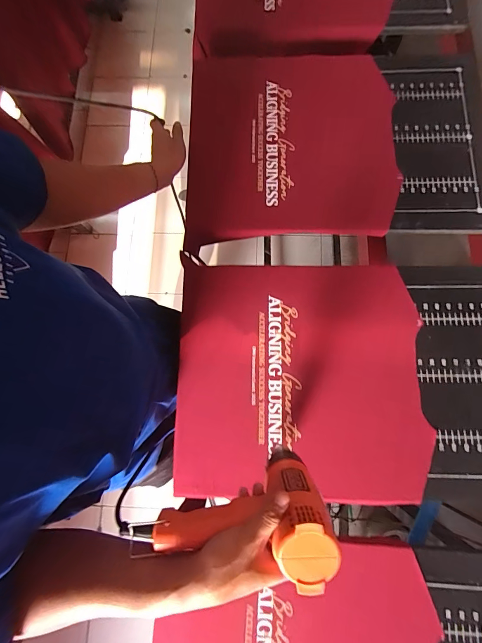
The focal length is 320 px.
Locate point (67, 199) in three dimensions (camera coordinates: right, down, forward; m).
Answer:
(-0.268, -0.188, 0.498)

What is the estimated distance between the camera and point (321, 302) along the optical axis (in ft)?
1.94

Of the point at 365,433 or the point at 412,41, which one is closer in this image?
the point at 365,433

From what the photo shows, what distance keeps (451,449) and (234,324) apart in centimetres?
41.8

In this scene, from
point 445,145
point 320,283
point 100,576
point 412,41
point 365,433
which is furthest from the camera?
point 412,41

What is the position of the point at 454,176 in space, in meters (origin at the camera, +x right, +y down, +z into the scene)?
(0.419, -0.285, 0.635)

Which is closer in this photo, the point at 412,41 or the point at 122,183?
the point at 122,183

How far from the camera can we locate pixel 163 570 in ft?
1.06

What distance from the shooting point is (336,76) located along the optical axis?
2.322ft

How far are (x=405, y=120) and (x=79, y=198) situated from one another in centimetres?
65.8

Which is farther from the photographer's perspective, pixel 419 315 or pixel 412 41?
pixel 412 41

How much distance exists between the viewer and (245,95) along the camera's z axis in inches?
28.13

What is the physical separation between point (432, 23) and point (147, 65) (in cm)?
195.8

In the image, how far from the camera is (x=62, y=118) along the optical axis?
3.799 ft

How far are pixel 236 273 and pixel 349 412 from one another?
1.040 feet

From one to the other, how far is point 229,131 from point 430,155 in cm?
41.6

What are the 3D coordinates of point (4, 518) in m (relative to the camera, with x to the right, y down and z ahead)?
(-0.173, 0.144, 0.237)

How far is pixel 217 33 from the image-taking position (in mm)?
779

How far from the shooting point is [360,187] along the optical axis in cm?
64.9

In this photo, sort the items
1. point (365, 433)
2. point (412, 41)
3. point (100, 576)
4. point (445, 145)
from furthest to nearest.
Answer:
point (412, 41), point (445, 145), point (365, 433), point (100, 576)

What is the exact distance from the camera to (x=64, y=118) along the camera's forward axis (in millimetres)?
1159

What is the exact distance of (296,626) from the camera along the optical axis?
0.49 m

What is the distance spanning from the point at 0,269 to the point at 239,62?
0.77 meters
